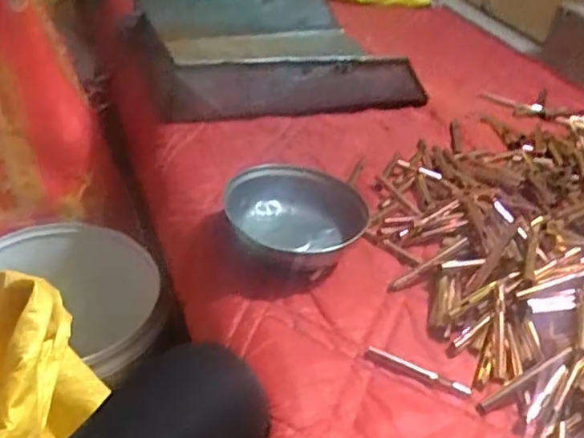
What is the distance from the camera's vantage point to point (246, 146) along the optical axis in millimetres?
785

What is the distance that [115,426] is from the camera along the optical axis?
1.337 feet

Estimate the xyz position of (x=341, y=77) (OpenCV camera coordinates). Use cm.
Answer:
(6.7, -19.3, 83.3)

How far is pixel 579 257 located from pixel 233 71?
1.587 ft

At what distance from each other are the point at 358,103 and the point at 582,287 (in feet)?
1.43

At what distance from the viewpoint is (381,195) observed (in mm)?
716

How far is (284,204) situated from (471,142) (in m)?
0.34

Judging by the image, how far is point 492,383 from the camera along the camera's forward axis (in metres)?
0.52

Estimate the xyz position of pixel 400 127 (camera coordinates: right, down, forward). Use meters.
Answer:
(0.155, -0.130, 0.874)

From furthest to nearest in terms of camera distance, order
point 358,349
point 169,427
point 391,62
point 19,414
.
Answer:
1. point 391,62
2. point 358,349
3. point 19,414
4. point 169,427

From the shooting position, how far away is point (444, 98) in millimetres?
933

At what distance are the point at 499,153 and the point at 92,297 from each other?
65.9 cm

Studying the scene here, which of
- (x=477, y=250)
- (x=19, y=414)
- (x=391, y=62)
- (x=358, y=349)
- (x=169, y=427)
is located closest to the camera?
(x=169, y=427)

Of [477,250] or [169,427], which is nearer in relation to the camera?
[169,427]

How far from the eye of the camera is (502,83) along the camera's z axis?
104.8 centimetres

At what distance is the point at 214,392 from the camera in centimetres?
43.1

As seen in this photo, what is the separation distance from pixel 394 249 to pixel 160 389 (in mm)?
315

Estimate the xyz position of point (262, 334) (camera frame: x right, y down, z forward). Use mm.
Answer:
(-25, 98, 522)

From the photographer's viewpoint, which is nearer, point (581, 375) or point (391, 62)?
point (581, 375)

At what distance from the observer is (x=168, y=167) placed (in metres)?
0.77

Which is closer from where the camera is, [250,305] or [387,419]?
[387,419]

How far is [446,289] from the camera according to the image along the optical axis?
1.957 feet

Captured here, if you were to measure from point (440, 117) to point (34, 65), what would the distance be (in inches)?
22.89
